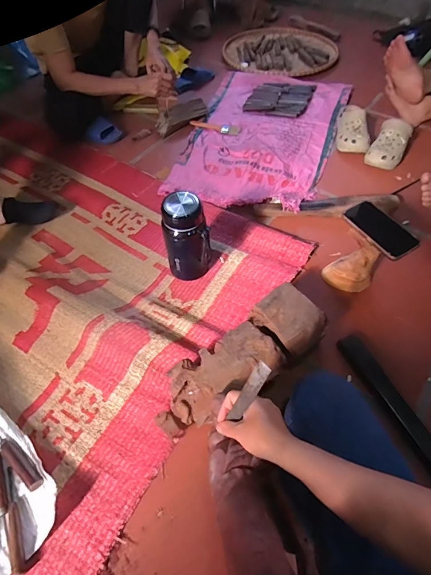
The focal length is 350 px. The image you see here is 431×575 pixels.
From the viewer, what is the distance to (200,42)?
1.738 metres

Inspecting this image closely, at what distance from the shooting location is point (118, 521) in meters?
0.587

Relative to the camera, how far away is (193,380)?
638mm

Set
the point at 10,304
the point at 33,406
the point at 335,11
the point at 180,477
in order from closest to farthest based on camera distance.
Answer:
the point at 180,477 < the point at 33,406 < the point at 10,304 < the point at 335,11

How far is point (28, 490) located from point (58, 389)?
0.179 m

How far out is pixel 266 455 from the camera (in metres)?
0.446

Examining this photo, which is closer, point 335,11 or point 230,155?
point 230,155

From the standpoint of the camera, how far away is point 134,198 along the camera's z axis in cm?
103.5

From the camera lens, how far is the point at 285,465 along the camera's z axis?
0.433 meters

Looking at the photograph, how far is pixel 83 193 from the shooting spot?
1052 millimetres

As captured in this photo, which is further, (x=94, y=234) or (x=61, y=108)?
(x=61, y=108)

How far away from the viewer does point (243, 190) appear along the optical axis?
101.8 cm

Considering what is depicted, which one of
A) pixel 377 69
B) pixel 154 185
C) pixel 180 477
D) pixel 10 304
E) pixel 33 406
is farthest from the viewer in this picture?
pixel 377 69

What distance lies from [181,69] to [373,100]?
760mm

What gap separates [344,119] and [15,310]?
1103 millimetres

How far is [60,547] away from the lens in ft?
1.876

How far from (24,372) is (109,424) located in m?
0.230

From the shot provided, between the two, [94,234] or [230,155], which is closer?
[94,234]

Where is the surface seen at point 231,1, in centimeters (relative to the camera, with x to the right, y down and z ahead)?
(7.9, -139.0, 170.0)

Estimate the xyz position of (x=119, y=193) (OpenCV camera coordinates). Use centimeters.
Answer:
(-28.8, -28.3, 104.8)

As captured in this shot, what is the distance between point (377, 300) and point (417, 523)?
0.553 m

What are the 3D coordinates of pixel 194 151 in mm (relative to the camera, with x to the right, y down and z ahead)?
(-70, -445, 1143)

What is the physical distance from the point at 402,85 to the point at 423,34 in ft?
1.771
